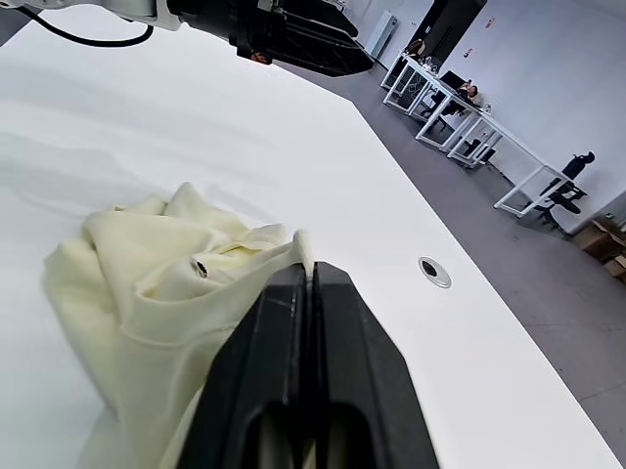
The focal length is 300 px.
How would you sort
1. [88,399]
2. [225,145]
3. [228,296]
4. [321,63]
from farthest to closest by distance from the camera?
[225,145] > [321,63] > [88,399] > [228,296]

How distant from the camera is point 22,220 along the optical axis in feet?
0.703

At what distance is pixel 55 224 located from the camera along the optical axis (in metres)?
0.224

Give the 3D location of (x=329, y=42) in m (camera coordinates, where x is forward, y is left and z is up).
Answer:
(0.211, -0.012, 0.149)

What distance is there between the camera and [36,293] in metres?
0.186

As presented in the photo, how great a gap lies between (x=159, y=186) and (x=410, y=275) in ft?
1.048

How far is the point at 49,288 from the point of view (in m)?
0.191

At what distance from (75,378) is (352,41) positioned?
11.06 inches

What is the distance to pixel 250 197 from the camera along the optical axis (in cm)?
35.9

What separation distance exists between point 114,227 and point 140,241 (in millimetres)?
22

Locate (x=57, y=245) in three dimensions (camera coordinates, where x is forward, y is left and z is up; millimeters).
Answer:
(212, 183, 4)

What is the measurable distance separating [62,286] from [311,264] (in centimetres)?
19.0

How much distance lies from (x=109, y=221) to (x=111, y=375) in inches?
4.65

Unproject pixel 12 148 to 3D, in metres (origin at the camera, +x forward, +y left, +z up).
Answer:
(0.254, 0.261, 0.090)

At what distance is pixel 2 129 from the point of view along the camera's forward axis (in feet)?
0.861

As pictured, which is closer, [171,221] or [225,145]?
[171,221]

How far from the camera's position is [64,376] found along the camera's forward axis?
0.537ft

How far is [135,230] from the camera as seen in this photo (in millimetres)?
232

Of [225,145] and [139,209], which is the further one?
[225,145]

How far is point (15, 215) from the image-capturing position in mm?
215

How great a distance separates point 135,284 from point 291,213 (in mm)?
211

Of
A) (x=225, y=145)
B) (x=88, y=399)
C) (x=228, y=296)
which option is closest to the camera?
(x=228, y=296)
